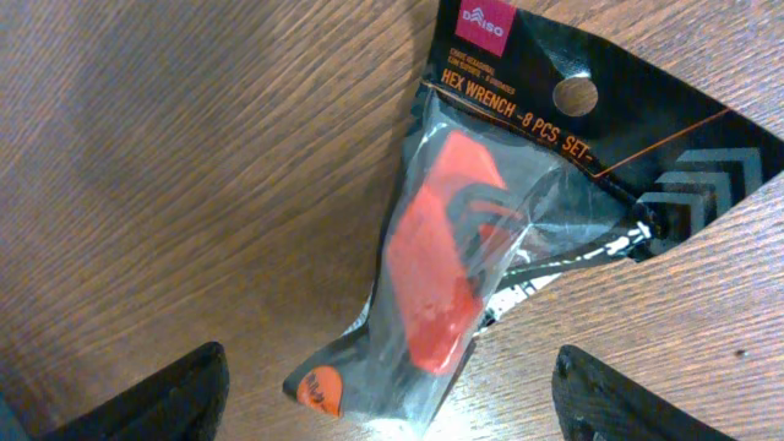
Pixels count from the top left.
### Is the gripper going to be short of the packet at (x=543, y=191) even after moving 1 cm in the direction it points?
yes

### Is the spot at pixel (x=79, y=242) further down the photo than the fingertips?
No.

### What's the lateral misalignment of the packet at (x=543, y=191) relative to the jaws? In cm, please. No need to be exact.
Just about 4 cm right.

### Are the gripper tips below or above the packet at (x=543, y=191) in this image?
In the image, the gripper tips are below the packet at (x=543, y=191).

